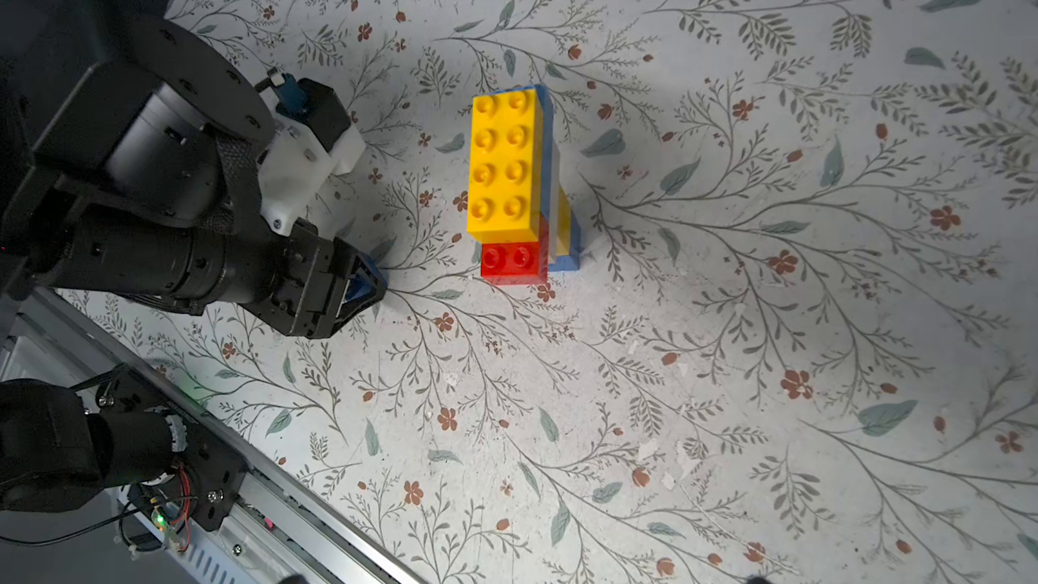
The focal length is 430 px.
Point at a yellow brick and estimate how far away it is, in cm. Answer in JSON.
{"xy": [506, 120], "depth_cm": 20.8}
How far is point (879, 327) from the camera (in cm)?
27.2
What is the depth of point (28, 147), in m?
0.167
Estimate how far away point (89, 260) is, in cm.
19.4
